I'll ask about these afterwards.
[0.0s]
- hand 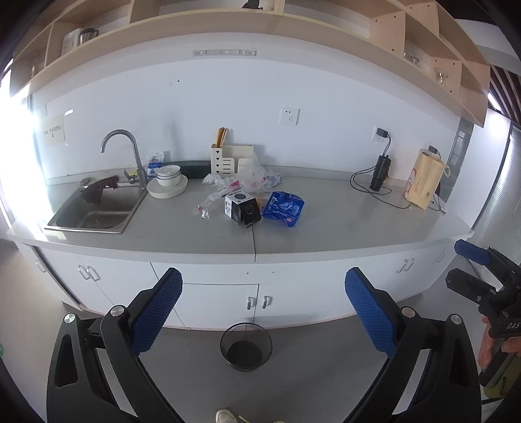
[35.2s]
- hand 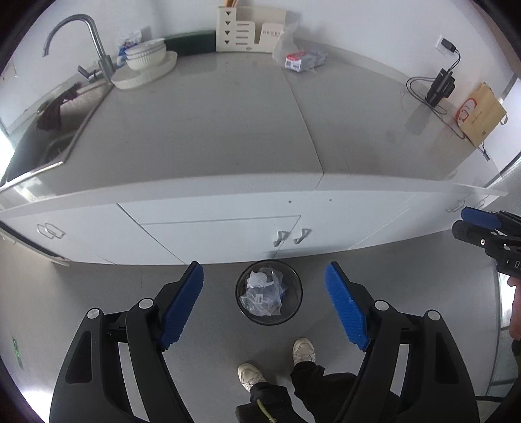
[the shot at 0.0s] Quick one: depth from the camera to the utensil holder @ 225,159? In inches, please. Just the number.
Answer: 37.4
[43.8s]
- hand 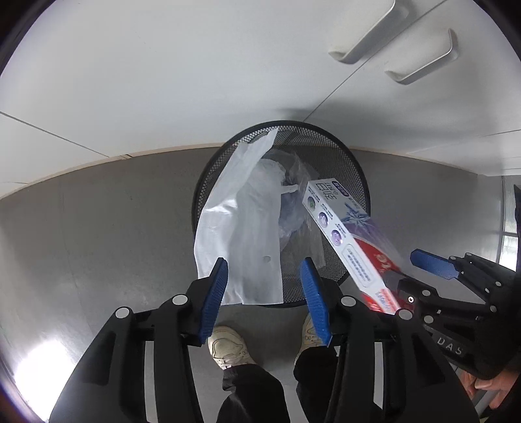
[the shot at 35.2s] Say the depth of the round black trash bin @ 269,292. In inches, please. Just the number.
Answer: 30.2
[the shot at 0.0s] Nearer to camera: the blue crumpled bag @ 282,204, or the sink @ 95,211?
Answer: blue crumpled bag
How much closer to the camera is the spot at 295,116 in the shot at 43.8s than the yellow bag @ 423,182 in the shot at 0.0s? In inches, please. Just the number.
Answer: 25.8
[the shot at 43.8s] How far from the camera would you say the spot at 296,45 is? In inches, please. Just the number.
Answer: 4.9
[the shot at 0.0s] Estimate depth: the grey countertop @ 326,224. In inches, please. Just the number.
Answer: 30.7
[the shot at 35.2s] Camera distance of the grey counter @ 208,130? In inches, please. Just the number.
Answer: 11.9
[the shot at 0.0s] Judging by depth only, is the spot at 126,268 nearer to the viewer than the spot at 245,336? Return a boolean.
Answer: True
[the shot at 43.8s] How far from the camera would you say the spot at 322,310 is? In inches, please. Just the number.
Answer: 2.9
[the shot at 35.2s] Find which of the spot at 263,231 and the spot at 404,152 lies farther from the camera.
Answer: spot at 263,231
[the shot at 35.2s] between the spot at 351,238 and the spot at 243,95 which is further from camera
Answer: spot at 351,238
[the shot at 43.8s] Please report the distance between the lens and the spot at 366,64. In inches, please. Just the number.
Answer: 5.5
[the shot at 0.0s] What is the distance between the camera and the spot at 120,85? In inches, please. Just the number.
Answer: 26.7
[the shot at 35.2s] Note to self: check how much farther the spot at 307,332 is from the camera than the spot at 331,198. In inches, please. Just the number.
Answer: 18.0
